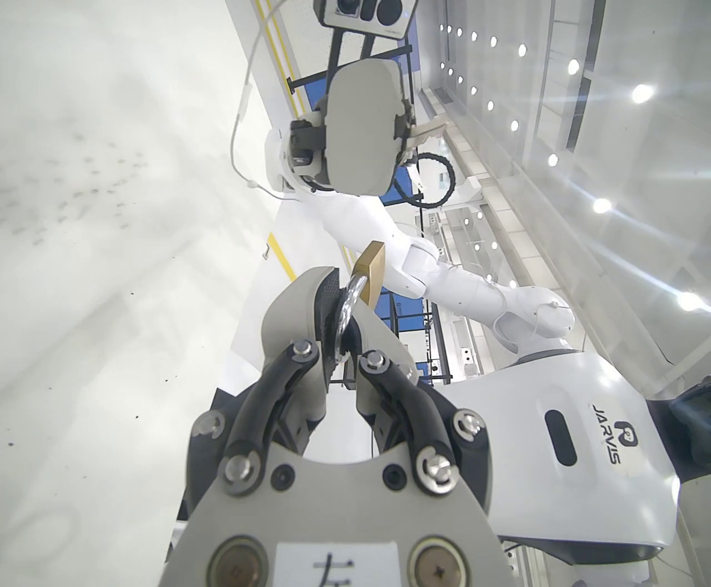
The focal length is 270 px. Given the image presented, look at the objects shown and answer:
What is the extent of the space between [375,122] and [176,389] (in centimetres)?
30.2

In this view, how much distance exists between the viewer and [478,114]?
6174mm

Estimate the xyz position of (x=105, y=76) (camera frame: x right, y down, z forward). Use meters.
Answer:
(-0.211, -0.190, 0.210)

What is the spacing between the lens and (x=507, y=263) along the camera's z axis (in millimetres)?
5399

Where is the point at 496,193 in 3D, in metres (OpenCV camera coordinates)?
(3.388, -2.257, 5.868)

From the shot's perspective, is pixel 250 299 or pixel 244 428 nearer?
pixel 244 428

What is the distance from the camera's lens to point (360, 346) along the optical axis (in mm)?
105

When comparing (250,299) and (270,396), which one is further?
(250,299)

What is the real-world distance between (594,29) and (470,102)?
3226 mm

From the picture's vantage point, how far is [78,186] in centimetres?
18.9

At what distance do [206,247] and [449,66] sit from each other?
897.4cm

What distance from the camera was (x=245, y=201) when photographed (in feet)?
1.438

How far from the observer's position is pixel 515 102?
500.1 centimetres

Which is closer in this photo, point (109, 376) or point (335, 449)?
point (109, 376)

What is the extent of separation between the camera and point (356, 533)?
5.1 centimetres

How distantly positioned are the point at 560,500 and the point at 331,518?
0.444m

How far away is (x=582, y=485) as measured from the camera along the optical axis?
0.310 metres
